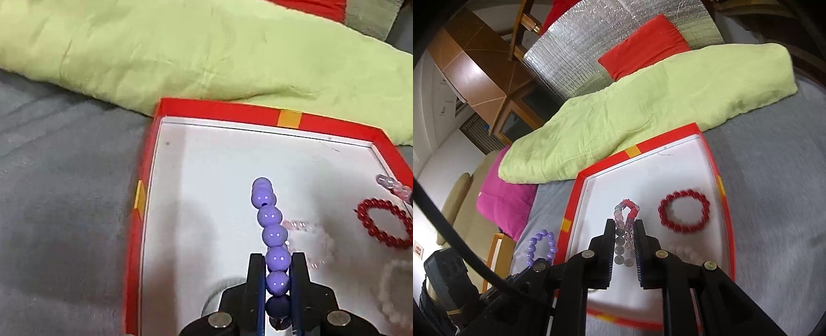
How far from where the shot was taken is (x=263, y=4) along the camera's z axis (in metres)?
0.490

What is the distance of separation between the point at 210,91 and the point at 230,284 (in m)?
0.197

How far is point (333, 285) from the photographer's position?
0.618 feet

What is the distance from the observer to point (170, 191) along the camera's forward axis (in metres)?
0.243

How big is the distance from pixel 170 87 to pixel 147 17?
0.089 m

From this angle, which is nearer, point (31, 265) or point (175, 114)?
point (31, 265)

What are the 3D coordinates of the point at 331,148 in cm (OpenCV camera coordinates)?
(13.8, -2.3, 31.1)

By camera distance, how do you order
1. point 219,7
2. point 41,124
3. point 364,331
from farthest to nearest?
1. point 219,7
2. point 41,124
3. point 364,331

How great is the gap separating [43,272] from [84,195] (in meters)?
0.074

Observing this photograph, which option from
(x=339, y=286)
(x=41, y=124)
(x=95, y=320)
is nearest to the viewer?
(x=95, y=320)

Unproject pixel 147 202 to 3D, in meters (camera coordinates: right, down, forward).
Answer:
(-0.047, 0.025, 0.225)

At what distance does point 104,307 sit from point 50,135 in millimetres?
186

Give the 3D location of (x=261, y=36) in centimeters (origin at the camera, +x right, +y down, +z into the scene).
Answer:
(5.9, -15.7, 32.4)

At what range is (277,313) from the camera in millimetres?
97

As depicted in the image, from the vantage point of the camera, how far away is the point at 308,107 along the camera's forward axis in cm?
33.3

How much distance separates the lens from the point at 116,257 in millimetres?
199

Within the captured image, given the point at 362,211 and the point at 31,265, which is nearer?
the point at 31,265

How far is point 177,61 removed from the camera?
288mm

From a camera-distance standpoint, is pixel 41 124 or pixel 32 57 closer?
pixel 32 57

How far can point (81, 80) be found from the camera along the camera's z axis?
0.928 feet

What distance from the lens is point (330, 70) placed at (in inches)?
13.78

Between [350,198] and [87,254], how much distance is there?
0.234 metres

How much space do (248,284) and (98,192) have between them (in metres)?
0.177
